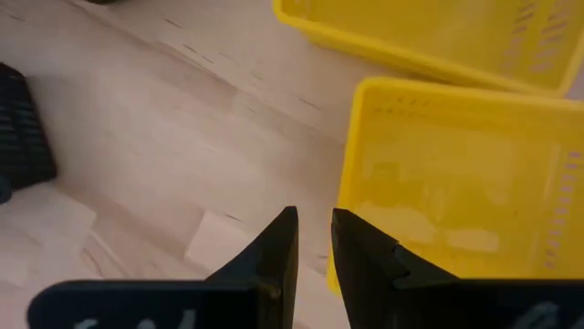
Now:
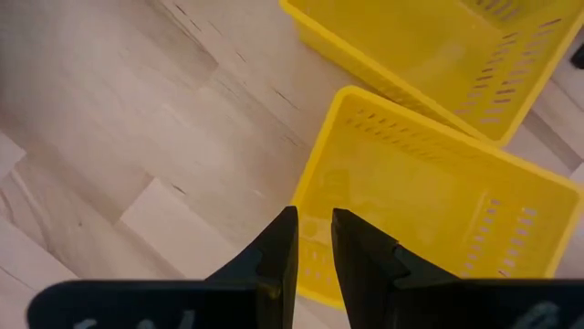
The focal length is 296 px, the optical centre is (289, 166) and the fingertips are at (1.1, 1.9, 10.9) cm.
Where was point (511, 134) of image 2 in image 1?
[572, 77]
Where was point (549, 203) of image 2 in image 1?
out of view
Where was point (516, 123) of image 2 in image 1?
[577, 62]
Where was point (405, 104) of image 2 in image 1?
[435, 78]
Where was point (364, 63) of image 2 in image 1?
[380, 51]
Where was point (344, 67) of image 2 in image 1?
[366, 56]
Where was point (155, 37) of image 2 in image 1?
[173, 79]
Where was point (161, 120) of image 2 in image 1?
[198, 155]
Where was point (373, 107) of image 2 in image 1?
[398, 91]
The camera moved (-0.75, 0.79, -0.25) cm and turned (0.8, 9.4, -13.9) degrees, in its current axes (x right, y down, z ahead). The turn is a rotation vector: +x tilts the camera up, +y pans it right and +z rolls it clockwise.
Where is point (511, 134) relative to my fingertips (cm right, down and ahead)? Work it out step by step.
In image 1: (572, 77)
Lens distortion: small
Without the rotation = (572, 77) rotated by (-0.8, -9.4, 13.9) degrees = (501, 148)
Parallax in y = 148 − 134 = 14 px
Pixels from centre = 148 − 166 = -18 px
Depth = (focal length × move down − pixels from centre × move ahead) ÷ parallax = (296 × 0.79 − (-18) × (-0.25)) ÷ 14 = (233.84 − 4.5) ÷ 14 = 229.34 ÷ 14 = 16.4 cm
Right of the camera ≈ 12.5 cm
Down from the camera ≈ -1.8 cm
Offset = (right, down, depth) − fingertips = (12.5, -1.8, 16.4) − (1.1, 1.9, 10.9) = (11.4, -3.7, 5.5) cm
Between the fingers? no
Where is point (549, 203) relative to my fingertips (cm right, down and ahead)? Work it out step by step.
In image 1: out of view, so can't triangulate
Estimated depth ≈ 17.7 cm
Right of the camera ≈ 15.8 cm
Down from the camera ≈ 2.2 cm
Offset = (right, down, depth) − fingertips = (15.8, 2.2, 17.7) − (1.1, 1.9, 10.9) = (14.7, 0.3, 6.8) cm
Between the fingers? no
